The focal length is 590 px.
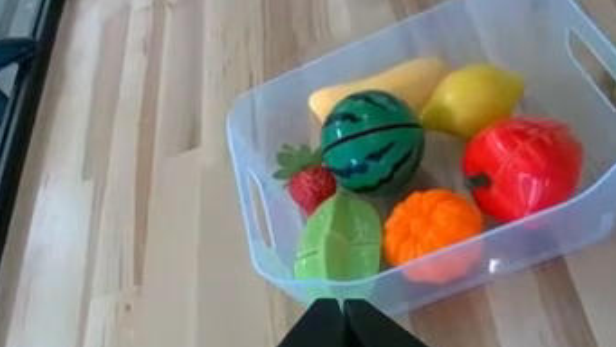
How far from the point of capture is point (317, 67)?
15.03 inches

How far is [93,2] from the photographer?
26.56 inches

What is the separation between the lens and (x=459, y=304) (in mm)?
317

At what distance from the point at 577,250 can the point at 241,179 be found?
0.643 feet

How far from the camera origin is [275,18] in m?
0.535

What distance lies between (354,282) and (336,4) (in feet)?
0.998

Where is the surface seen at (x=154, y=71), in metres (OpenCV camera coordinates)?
(-0.144, -0.094, 0.554)

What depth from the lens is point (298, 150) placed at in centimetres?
39.5

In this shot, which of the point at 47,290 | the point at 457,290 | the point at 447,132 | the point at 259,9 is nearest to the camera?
the point at 457,290

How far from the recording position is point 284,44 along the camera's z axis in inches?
20.05

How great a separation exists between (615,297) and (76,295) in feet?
1.170

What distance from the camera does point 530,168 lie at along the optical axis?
29.5 cm

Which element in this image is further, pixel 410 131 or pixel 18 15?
pixel 18 15

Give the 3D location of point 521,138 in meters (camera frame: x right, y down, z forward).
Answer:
(0.108, -0.017, 0.303)

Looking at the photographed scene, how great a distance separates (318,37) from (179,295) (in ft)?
0.796

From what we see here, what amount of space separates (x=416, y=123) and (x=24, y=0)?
302.2 centimetres

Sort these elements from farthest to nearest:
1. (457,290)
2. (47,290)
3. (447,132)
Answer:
(47,290)
(447,132)
(457,290)

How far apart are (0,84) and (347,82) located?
43.6 centimetres

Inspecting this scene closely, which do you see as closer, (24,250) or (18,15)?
(24,250)

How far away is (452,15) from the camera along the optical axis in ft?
1.188

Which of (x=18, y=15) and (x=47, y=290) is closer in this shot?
(x=47, y=290)

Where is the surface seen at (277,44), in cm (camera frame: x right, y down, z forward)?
(-2.7, -11.0, 51.3)

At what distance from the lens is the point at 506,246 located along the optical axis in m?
0.285
